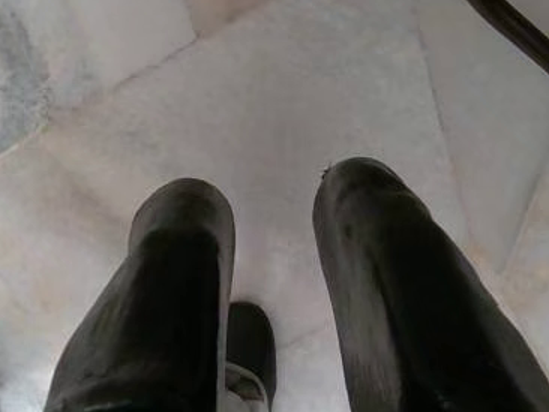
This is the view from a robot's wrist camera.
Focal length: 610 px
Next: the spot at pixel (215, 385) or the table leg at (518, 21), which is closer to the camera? the spot at pixel (215, 385)
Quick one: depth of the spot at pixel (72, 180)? about 63.1 centimetres
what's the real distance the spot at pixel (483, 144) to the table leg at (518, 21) about 13.1 centimetres
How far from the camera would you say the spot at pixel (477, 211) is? about 66.0 centimetres
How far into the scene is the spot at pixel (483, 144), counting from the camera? about 66.1 centimetres
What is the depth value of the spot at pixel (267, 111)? about 64.7 centimetres
